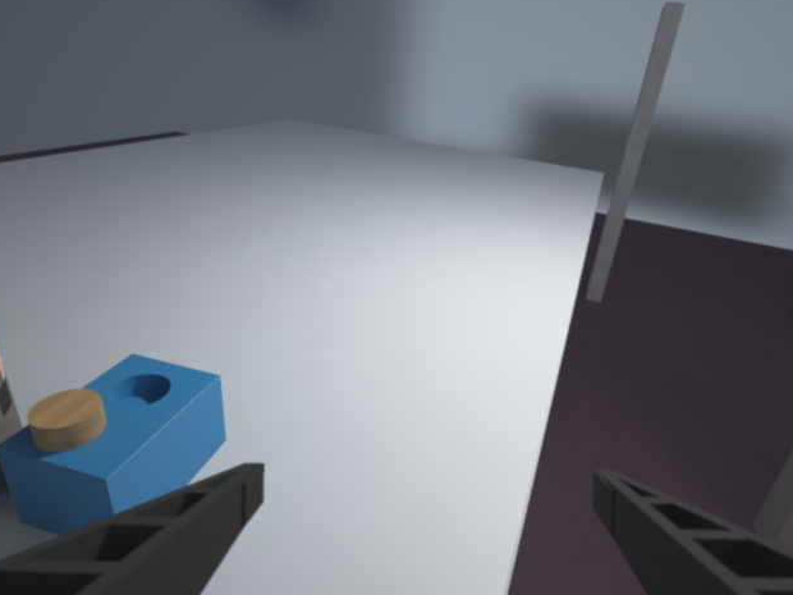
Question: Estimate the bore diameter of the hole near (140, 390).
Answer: 1.3 inches.

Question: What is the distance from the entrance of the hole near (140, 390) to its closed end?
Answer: 0.5 inches.

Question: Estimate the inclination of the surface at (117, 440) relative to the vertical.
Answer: 90°.

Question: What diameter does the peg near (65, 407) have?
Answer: 1.2 inches.

